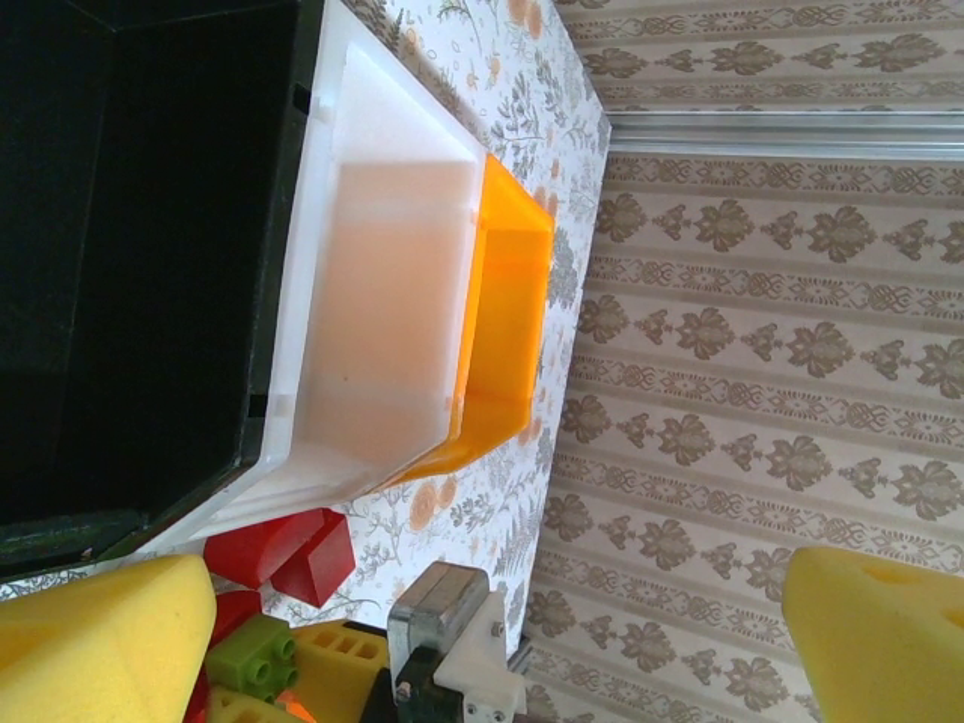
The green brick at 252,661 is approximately 1.4 in in width.
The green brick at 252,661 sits 9.6 in from the camera.
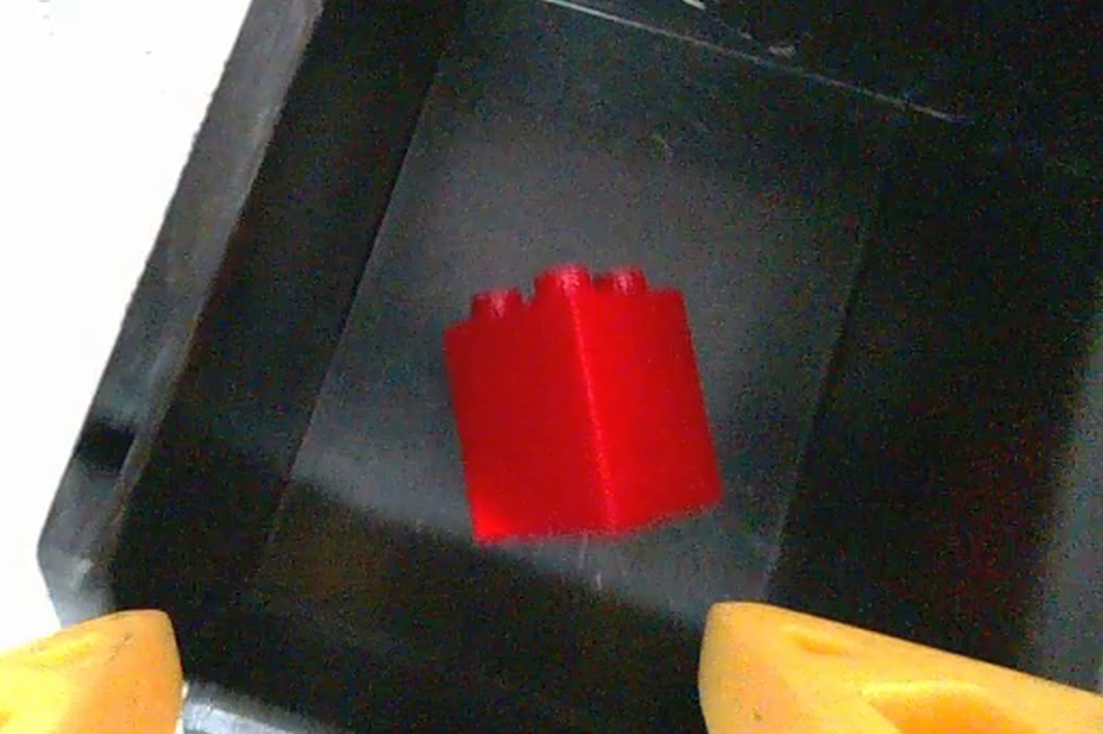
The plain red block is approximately 1.8 in in width.
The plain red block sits 5.4 in from the camera.
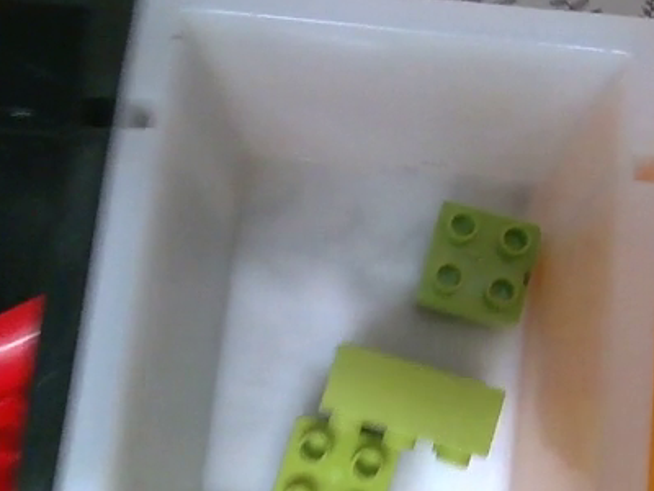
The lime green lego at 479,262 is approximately 1.2 in in width.
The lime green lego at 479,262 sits 7.5 in from the camera.
